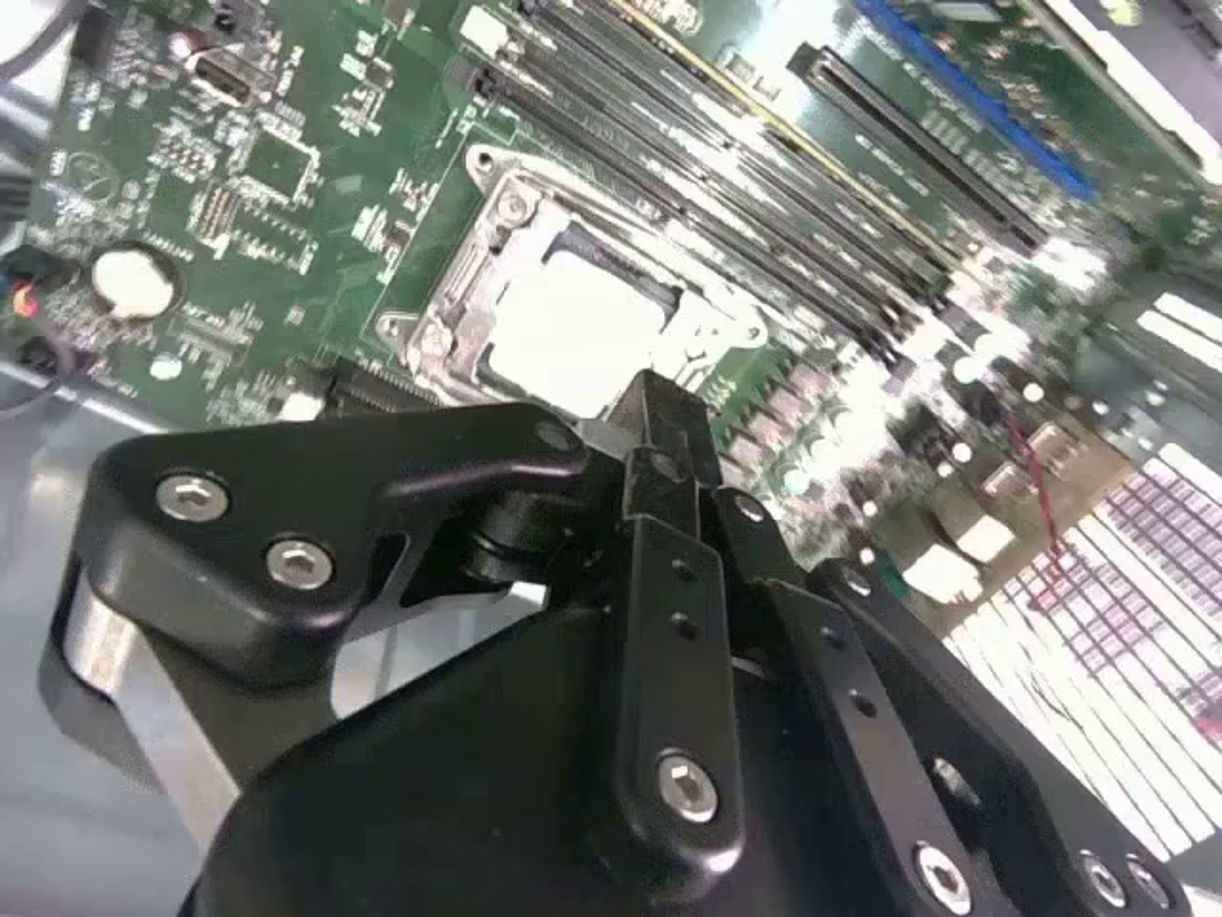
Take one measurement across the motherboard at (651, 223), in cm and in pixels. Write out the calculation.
Real span ~ 23.6 cm
Endpoints: (64, 90), (1090, 323)
Span in pixels = sqrt((1090 - 64)**2 + (323 - 90)**2) = 1052 px
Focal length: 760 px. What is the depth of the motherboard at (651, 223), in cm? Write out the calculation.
Depth = focal length * real span / span in pixels = 760 * 23.6 / 1052 = 17.0 cm
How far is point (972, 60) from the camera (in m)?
0.153
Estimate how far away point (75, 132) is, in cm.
15.0
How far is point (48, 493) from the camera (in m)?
0.193
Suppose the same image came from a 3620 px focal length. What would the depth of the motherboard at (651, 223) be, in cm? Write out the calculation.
Depth = focal length * real span / span in pixels = 3620 * 23.6 / 1052 = 81.2 cm
